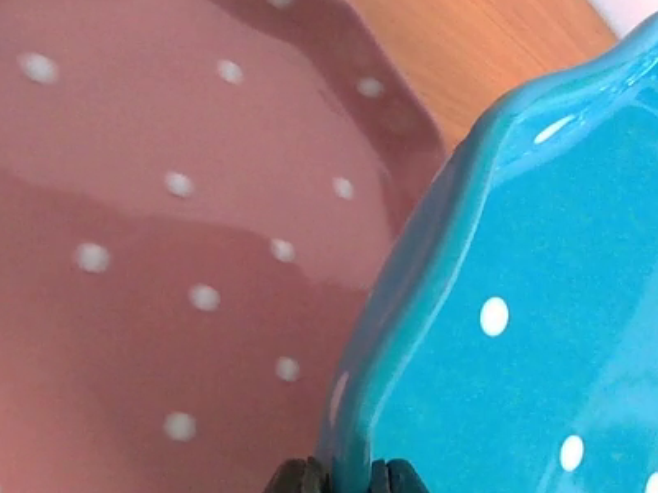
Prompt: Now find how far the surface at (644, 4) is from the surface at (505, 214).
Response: 45.6 cm

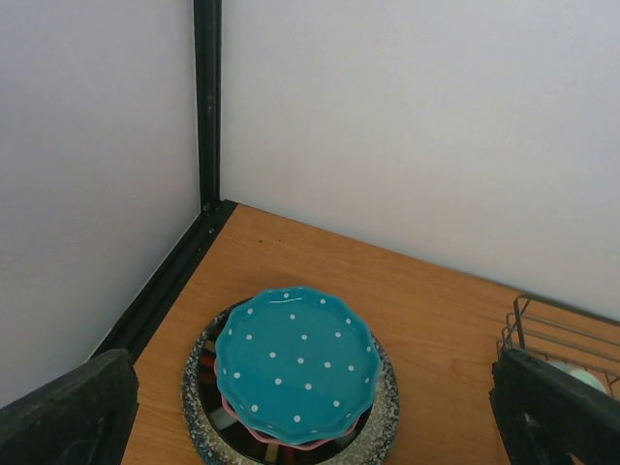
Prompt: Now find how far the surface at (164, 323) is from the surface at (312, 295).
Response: 21.1 cm

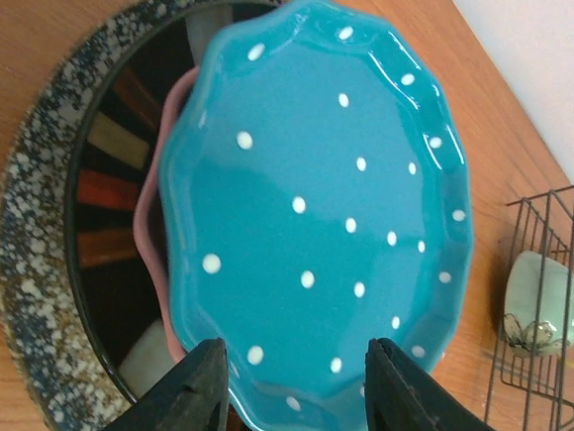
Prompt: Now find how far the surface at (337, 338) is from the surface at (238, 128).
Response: 10.8 cm

